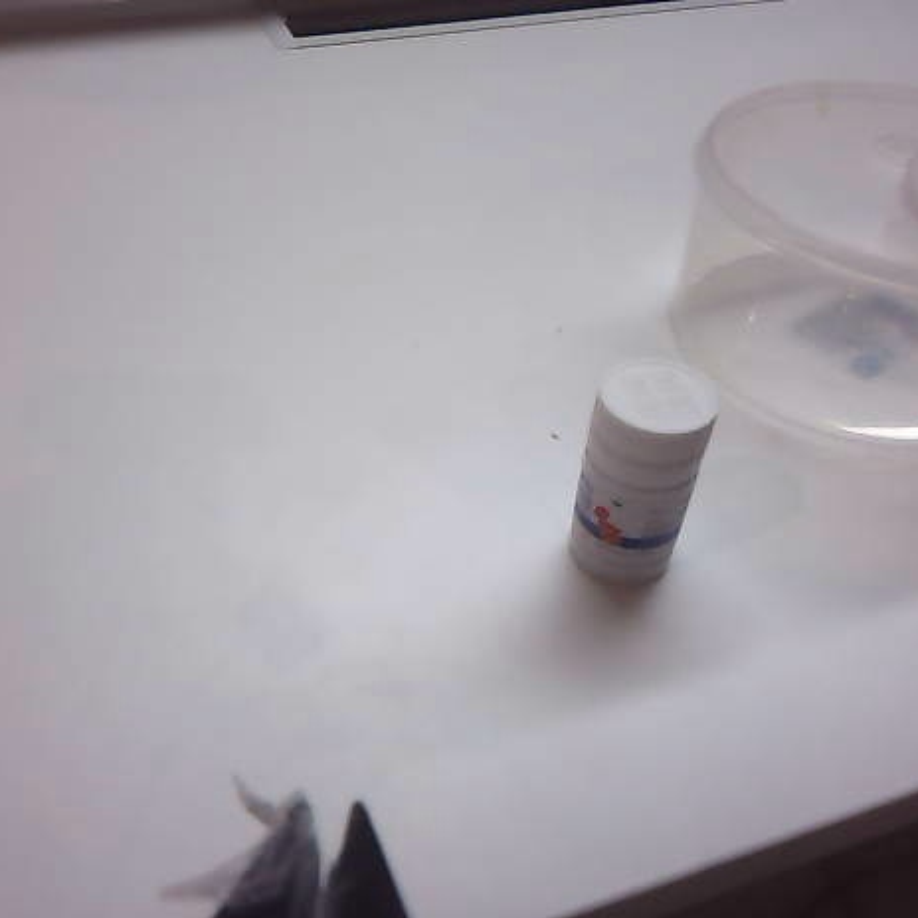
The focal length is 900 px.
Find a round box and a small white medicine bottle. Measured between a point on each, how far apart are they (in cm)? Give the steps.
Round box: pixel (857, 268), depth ≈ 28.5 cm
Small white medicine bottle: pixel (642, 469), depth ≈ 24.0 cm
Gap in the image plane ≈ 10.1 cm
Depth gap = 28.5 - 24.0 = 4.5 cm
Straight-line distance = sqrt(gap in the image plane^2 + depth gap^2) = sqrt(10.1^2 + 4.5^2) = 11.1 cm
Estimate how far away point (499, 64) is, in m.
0.56
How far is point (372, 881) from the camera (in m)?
0.09
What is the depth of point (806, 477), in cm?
30.8
